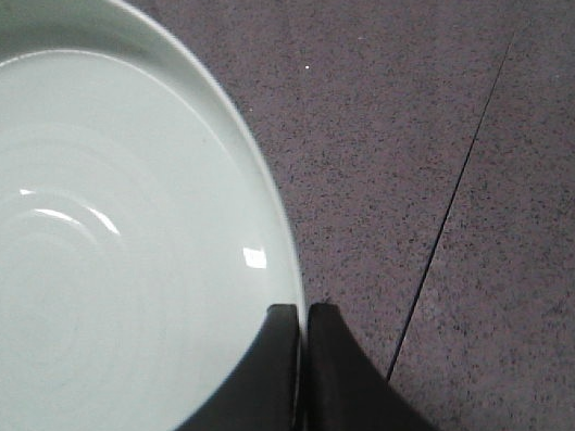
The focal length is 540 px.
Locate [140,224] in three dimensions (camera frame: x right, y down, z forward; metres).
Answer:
(-0.040, 0.002, 0.147)

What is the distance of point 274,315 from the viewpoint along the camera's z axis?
109 mm

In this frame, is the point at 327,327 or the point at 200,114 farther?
the point at 200,114

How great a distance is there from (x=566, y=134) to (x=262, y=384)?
43.8cm

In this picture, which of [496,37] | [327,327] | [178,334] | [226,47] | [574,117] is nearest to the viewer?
[327,327]

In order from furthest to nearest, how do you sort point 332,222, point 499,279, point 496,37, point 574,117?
point 496,37, point 574,117, point 332,222, point 499,279

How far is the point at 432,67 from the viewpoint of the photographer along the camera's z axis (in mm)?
536

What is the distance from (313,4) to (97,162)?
583mm

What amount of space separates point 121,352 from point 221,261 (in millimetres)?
36

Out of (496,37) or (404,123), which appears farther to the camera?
(496,37)

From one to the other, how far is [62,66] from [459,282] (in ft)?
0.935

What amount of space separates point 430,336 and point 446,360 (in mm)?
18

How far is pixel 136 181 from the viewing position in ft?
0.487

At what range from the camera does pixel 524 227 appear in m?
0.382

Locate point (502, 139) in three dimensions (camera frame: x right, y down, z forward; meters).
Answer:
(0.181, -0.064, 0.449)

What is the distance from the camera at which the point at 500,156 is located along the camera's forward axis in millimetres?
435

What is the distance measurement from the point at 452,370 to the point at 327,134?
0.245 meters

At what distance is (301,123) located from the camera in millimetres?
505

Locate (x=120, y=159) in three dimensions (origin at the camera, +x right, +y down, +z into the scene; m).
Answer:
(-0.046, -0.016, 0.150)

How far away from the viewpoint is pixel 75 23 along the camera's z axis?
0.486ft

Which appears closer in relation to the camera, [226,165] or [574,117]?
[226,165]

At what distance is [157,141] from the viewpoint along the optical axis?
149 mm

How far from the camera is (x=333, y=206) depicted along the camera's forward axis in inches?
16.72
